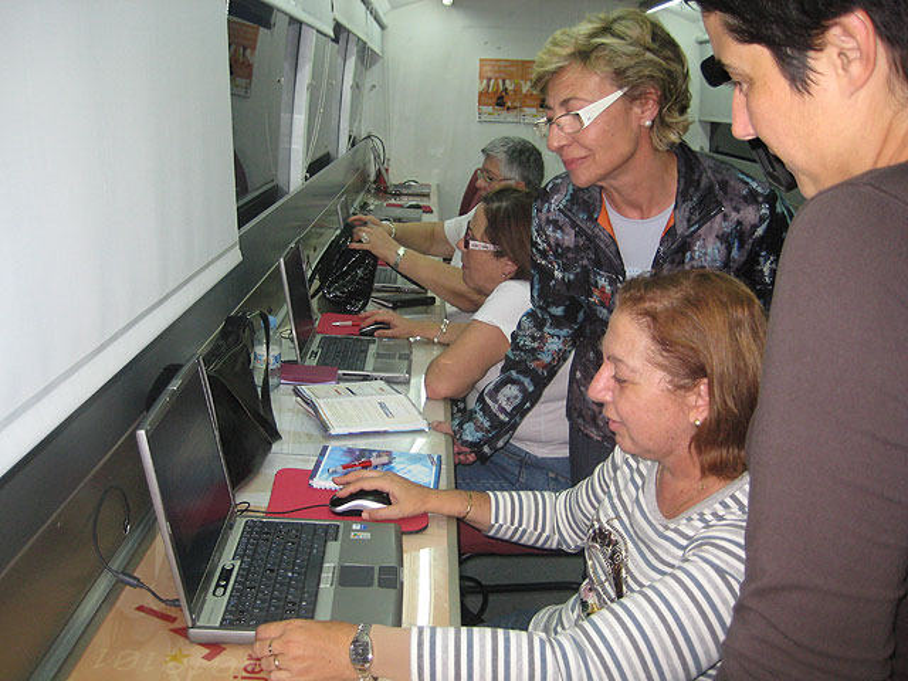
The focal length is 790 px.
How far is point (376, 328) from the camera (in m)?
2.696
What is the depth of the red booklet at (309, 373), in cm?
224.2
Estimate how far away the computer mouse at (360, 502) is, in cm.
151.1
